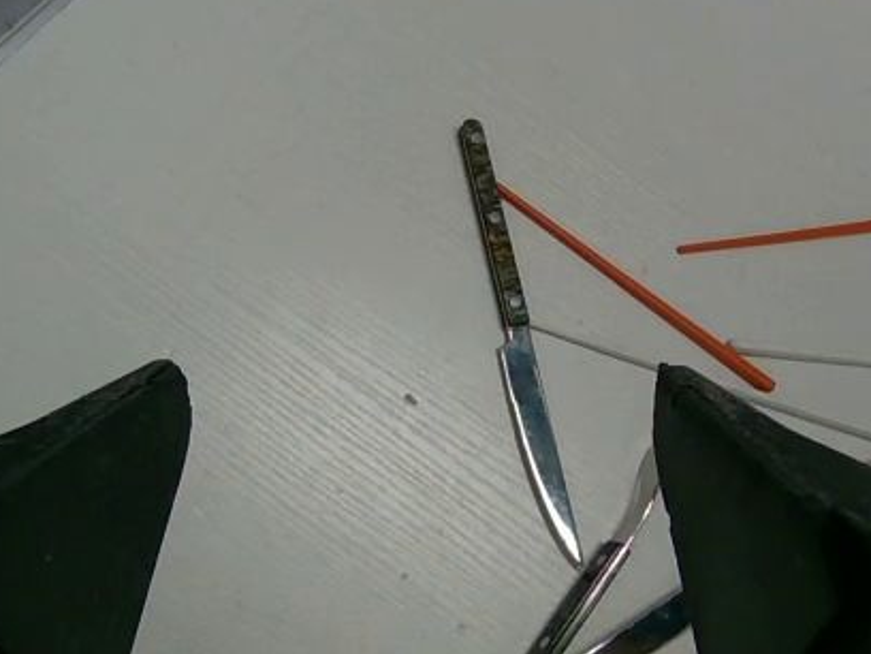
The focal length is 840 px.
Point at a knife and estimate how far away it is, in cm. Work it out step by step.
Location: (517, 360)
Edge pixels: (466, 123), (560, 549)
Apparent size = √((560 − 466)² + (549 − 123)²) = 436 px
True size ≈ 22.2 cm
Depth = focal length × true size ÷ apparent size = 840 × 22.2 ÷ 436 = 42.8 cm
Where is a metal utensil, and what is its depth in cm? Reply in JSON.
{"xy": [594, 580], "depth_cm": 39.5}
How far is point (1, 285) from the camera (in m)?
0.36
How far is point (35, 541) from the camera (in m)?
0.10
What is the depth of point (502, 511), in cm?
39.5
